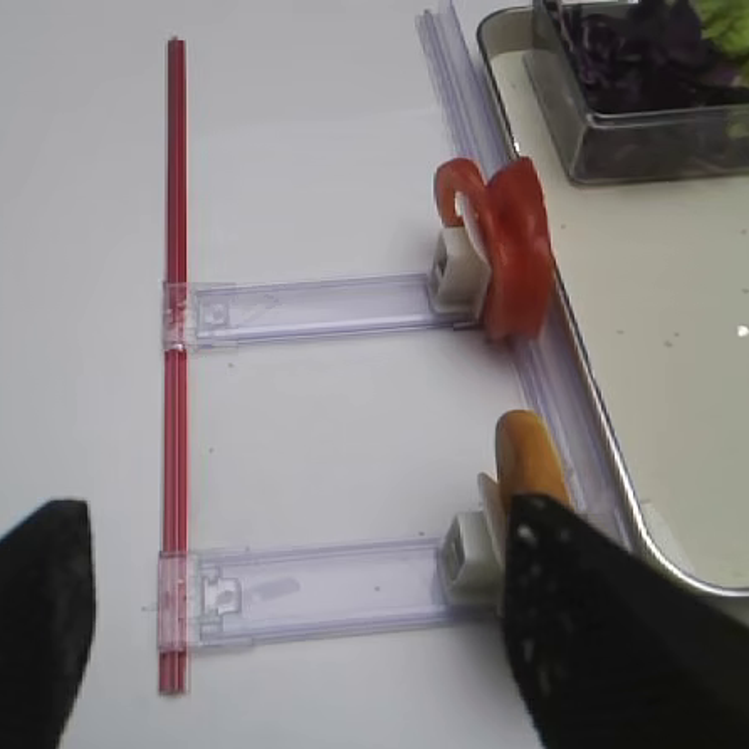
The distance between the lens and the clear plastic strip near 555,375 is 0.38 m.
